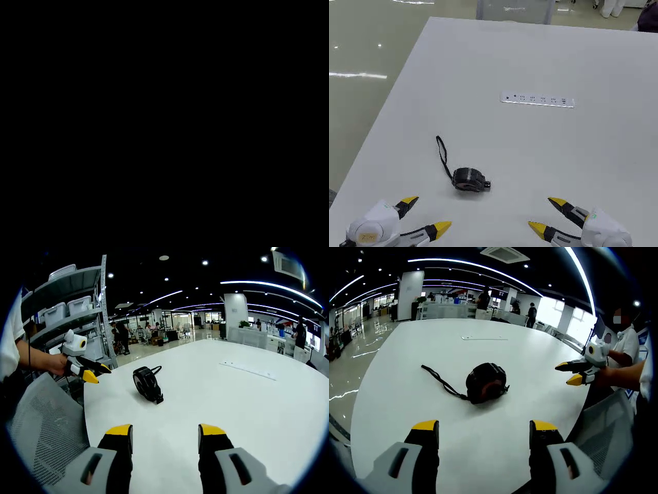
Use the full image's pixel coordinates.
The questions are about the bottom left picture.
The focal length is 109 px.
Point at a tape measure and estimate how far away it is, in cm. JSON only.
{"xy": [146, 382], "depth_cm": 28.3}
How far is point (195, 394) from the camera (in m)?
0.305
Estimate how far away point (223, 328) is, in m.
4.434
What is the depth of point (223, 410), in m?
0.228
